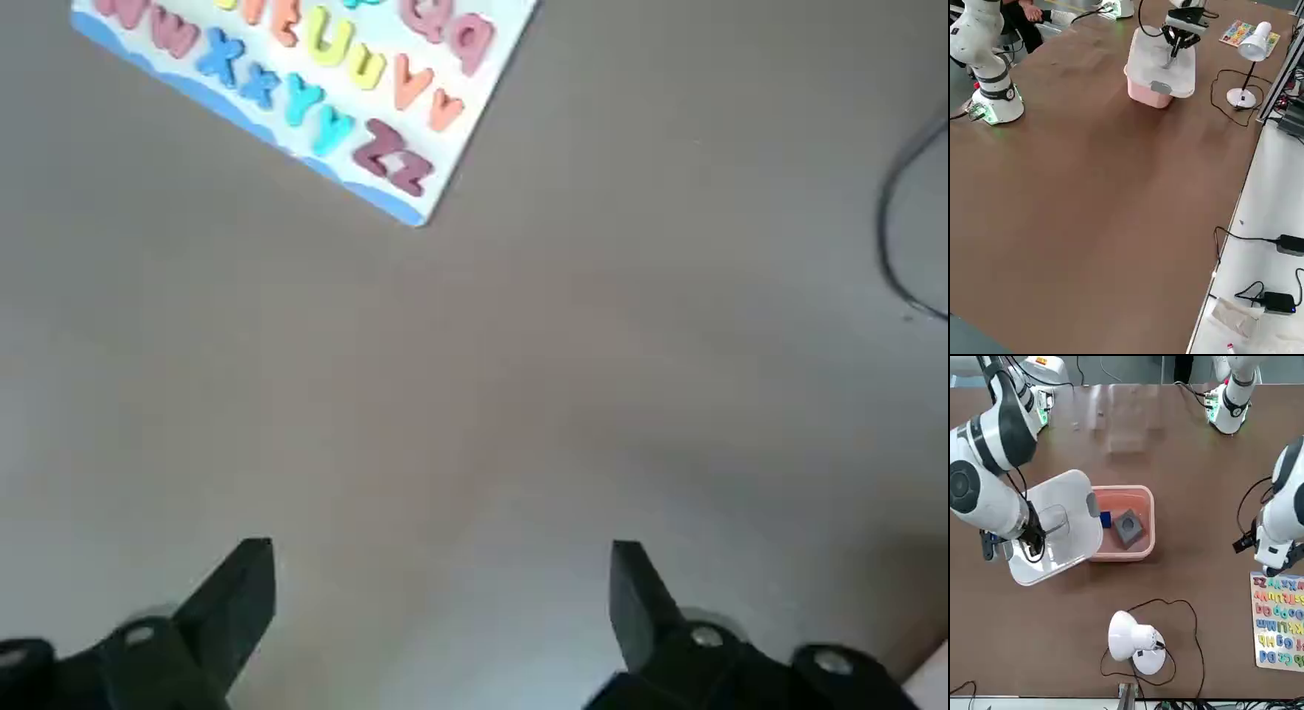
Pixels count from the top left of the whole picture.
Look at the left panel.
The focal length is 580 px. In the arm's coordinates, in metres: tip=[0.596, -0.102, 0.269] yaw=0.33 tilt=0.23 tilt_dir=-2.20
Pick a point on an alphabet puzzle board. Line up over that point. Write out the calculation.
Alphabet puzzle board: pixel (312, 74)
Where the gripper would land: (540, 339)
Error right in the image ~ -0.159 m
Error up in the image ~ 0.182 m
Image right, in the arm's axes = (cos(yaw), sin(yaw)) = (cos(0.33), sin(0.33)) = (0.946, 0.324)
Image up, in the arm's axes = (-sin(yaw), cos(yaw)) = (-0.324, 0.946)
Move = error right * image right + error up * image up = -0.159 * (0.946, 0.324) + 0.182 * (-0.324, 0.946) = (-0.209, 0.121) m
Target = tip + move = (0.596, -0.102) + (-0.209, 0.121) = (0.387, 0.019) m
Length of the move = sqrt((-0.209)**2 + 0.121**2) = 0.241 m
Lined up already (within 0.02 m)? 0.241 >= 0.02, so no
